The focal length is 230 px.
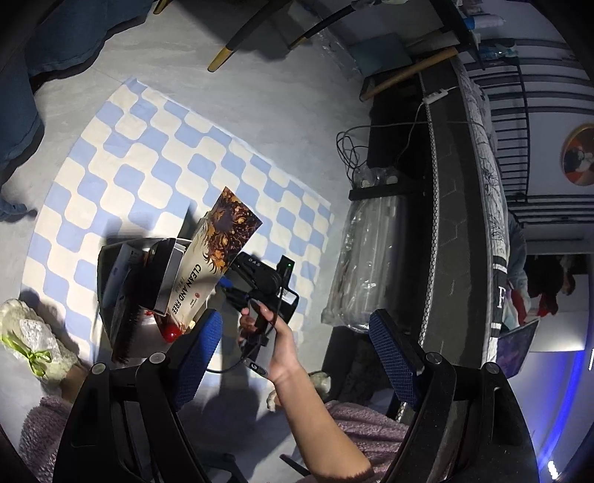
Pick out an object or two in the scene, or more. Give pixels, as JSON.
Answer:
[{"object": "container", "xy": [107, 282]}, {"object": "black comb", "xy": [126, 327]}, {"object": "dark box", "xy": [163, 275]}]

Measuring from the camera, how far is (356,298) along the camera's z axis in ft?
2.321

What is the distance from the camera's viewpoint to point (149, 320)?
1.104 ft

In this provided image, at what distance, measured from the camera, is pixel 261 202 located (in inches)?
23.31

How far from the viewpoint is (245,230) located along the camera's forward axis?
0.263 metres

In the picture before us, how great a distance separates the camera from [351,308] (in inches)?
27.72
